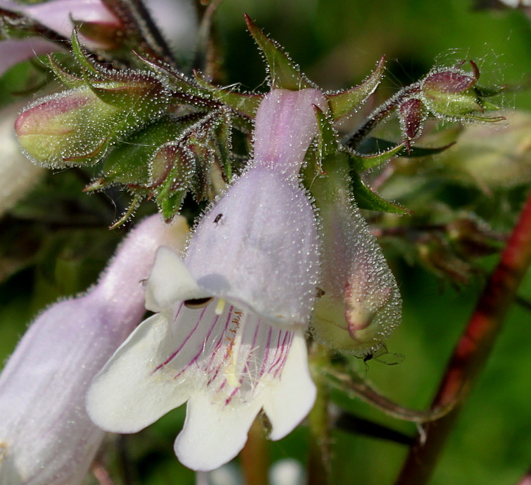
Question: How much farther away does point (389, 184) sit than the pale purple flower tube at (229, 307) in millimetres? Roughly is fine.
Answer: 25

Question: Estimate depth: the green sepal at (390, 145). [millimetres] Roughly is fine.
Answer: 76

Question: Looking at this photo, what's the depth of the white stamen filament at (236, 349) in millimetres? Roughly is fine.
Answer: 72

Question: How far back from the lens is the purple-tinged bud at (351, 272) in millimetres? Roughly is fine.
Answer: 68

Question: Camera distance of the pink-tipped flower bud at (88, 119) in millimetres? Roughly is fine.
Answer: 72

Question: Please report the distance between the lens and point (134, 238). [millimetres] Roughly is fine.
Answer: 81

